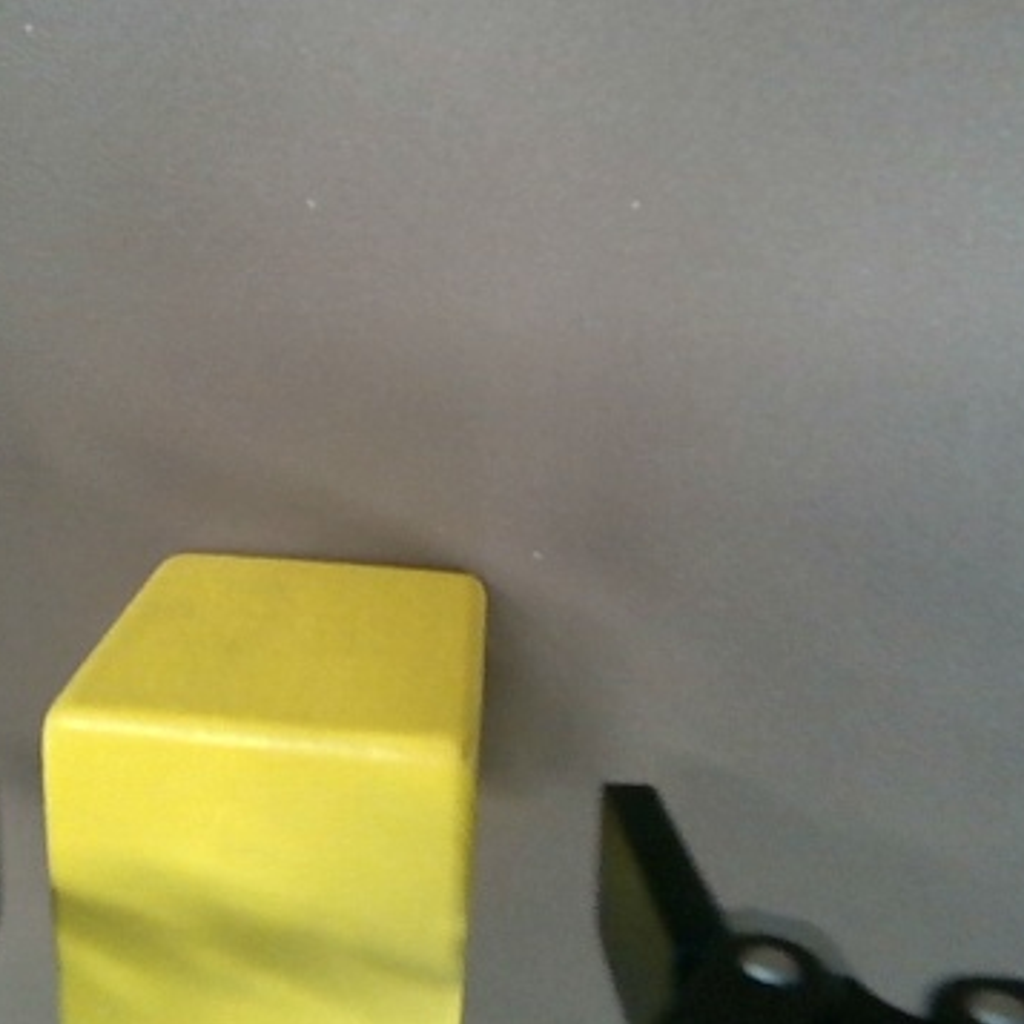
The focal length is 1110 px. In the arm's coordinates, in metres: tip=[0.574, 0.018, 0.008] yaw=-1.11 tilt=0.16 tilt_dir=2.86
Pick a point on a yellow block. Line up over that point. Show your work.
Yellow block: pixel (262, 747)
Spot straight below the gripper: (307, 818)
Error right in the image ≈ 0.003 m
Error up in the image ≈ 0.034 m
Image right, in the arm's axes = (cos(yaw), sin(yaw)) = (cos(-1.11), sin(-1.11)) = (0.445, -0.896)
Image up, in the arm's axes = (-sin(yaw), cos(yaw)) = (0.896, 0.445)
Move = error right × image right + error up × image up = 0.003 × (0.445, -0.896) + 0.034 × (0.896, 0.445) = (0.032, 0.012) m
New position = tip + move = (0.574, 0.018) + (0.032, 0.012) = (0.606, 0.030) m
Length of the move = √(0.032² + 0.012²) = 0.034 m
Lined up before the move (within 0.02 m)? 0.034 ≥ 0.02, so no
